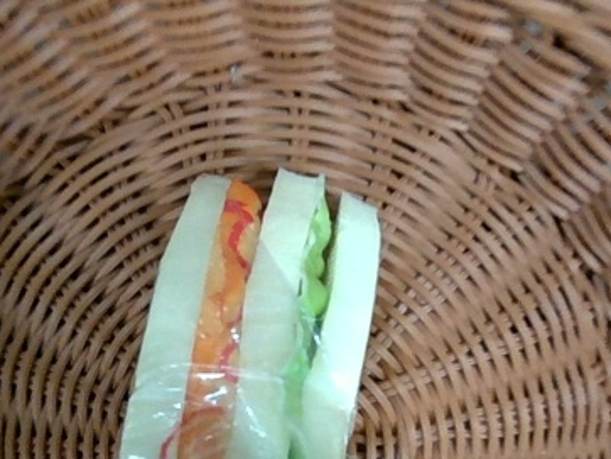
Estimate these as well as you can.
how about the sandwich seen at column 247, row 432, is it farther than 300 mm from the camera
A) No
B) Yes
A
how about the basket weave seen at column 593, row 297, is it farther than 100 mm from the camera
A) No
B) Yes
B
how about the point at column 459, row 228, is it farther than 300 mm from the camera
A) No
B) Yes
A
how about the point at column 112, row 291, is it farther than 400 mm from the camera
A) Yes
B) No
B
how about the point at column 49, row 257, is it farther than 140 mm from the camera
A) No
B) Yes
B
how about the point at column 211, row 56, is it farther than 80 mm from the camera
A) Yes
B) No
A
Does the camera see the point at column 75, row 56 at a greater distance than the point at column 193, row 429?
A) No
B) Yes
B
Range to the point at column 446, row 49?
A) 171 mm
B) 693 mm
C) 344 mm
A
